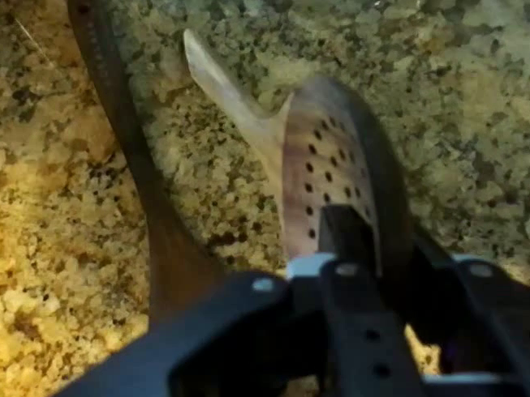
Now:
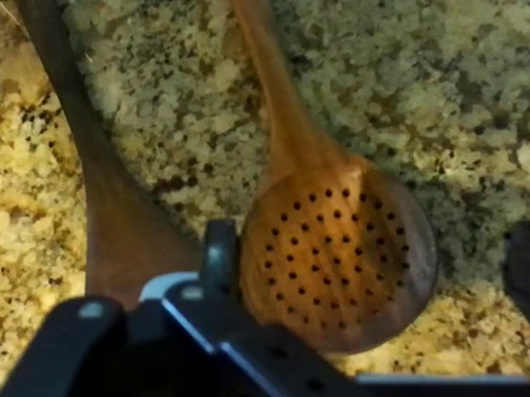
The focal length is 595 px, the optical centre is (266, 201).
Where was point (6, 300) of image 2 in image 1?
[74, 338]
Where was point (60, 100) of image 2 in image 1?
[126, 157]
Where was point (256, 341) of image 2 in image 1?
on the gripper
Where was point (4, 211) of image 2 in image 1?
[73, 256]
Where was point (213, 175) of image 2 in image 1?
[261, 232]
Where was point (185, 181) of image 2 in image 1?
[236, 236]
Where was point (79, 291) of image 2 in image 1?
[142, 332]
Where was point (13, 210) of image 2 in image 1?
[81, 256]
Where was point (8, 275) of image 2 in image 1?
[76, 315]
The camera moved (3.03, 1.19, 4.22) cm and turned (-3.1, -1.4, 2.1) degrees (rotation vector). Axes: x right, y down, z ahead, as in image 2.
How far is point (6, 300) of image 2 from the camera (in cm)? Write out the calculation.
Match in image 1: (74, 338)
Lens distortion: small
Corrected for the turn = (74, 338) rotated by (3.1, 1.4, -2.1) degrees = (96, 310)
Disparity in x = 96 - 6 = 90 px
Pixels from centre = 96 - 266 = -170 px
Depth = (focal length * move right - pixels from centre * move ahead) / disparity = (595 * 3.03 - (-170) * 4.22) / 90 = (1802.85 - (-717.4)) / 90 = 2520.25 / 90 = 28.0 cm
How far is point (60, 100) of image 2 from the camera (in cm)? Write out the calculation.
Match in image 1: (126, 157)
Lens distortion: small
Corrected for the turn = (126, 157) rotated by (3.1, 1.4, -2.1) degrees = (138, 130)
Disparity in x = 138 - 60 = 78 px
Pixels from centre = 138 - 266 = -128 px
Depth = (focal length * move right - pixels from centre * move ahead) / disparity = (595 * 3.03 - (-128) * 4.22) / 78 = (1802.85 - (-540.16)) / 78 = 2343.01 / 78 = 30.0 cm
